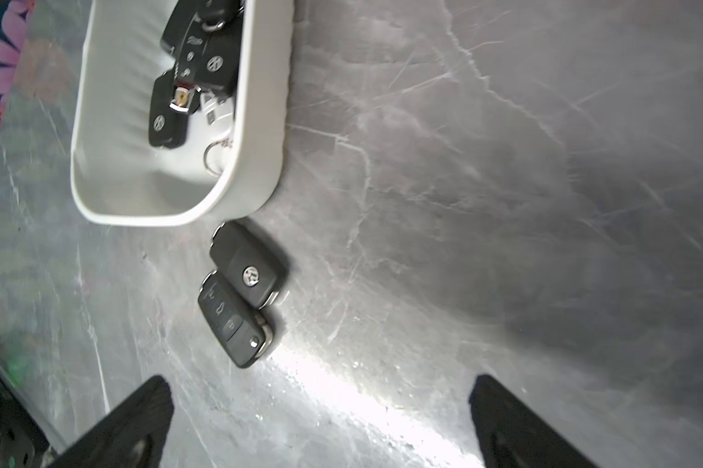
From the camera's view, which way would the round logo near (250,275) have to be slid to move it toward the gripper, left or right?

Right

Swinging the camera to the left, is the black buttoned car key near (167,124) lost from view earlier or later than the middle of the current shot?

Later

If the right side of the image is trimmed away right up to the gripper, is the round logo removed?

No

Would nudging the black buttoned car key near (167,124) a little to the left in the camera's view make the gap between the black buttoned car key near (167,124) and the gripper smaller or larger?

Larger

